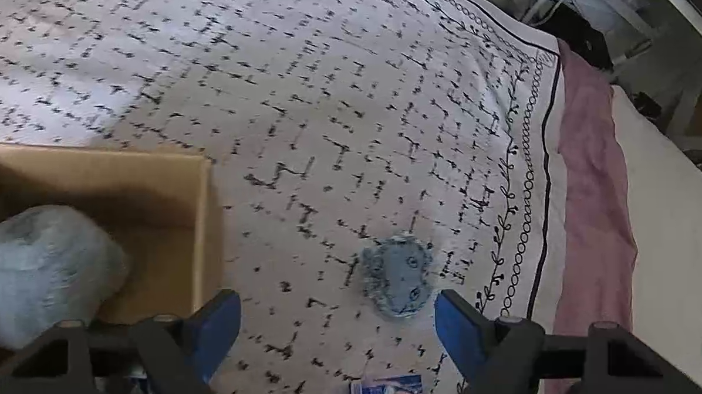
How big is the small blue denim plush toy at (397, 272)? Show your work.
Actual span ≈ 6.3 cm
Edges: (392, 237), (404, 317)
Apparent span = √((404 − 392)² + (317 − 237)²) = 81 px
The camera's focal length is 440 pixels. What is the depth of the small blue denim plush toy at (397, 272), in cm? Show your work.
Depth = focal length × actual span / apparent span = 440 × 6.3 / 81 = 34.2 cm
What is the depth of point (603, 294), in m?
0.387
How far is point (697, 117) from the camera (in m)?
0.931
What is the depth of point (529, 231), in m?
0.411
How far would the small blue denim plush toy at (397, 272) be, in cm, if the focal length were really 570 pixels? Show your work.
Depth = focal length × actual span / apparent span = 570 × 6.3 / 81 = 44.3 cm
